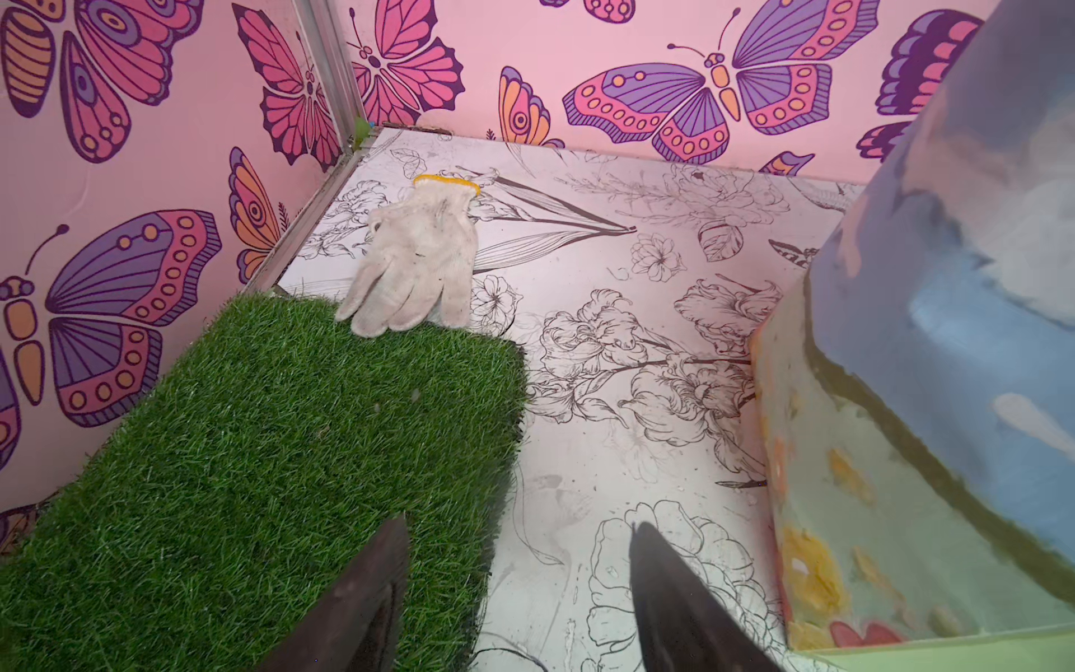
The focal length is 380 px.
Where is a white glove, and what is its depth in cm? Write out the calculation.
Pixel: (414, 261)
Edges: (365, 252), (474, 263)
Apparent span = sqrt((474 - 365)^2 + (263 - 252)^2) = 110 px
True span ≈ 10.0 cm
Distance = focal length * true span / apparent span = 380 * 10.0 / 110 = 34.5 cm
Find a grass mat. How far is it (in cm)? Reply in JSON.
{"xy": [261, 466], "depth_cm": 25.1}
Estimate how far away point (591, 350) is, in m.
0.322
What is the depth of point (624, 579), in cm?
23.1
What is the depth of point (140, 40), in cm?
28.2
